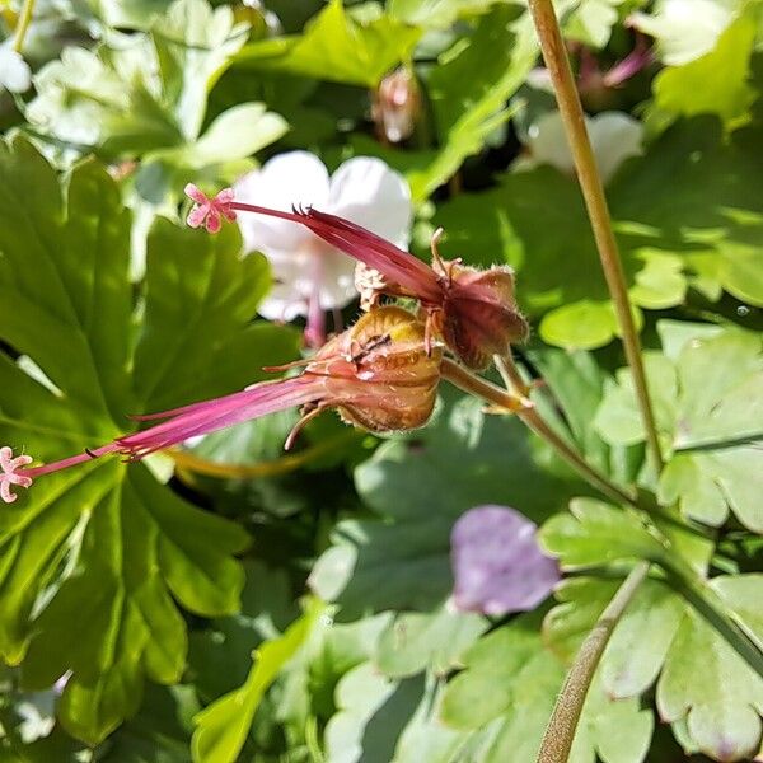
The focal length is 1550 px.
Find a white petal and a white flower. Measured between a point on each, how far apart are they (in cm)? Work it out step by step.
White petal: pixel (603, 141), depth ≈ 17.0 cm
White flower: pixel (300, 247), depth ≈ 16.2 cm
Difference in the image plane ≈ 3.5 cm
Depth difference = 17.0 - 16.2 = 0.8 cm
Distance = √(difference in the image plane² + depth difference²) = √(3.5² + 0.8²) = 3.6 cm
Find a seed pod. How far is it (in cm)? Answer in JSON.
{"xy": [380, 371], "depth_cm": 11.9}
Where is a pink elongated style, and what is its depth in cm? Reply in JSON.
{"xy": [405, 275], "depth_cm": 11.9}
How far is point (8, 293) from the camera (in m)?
0.149
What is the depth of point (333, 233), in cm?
11.8
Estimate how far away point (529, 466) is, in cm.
15.7
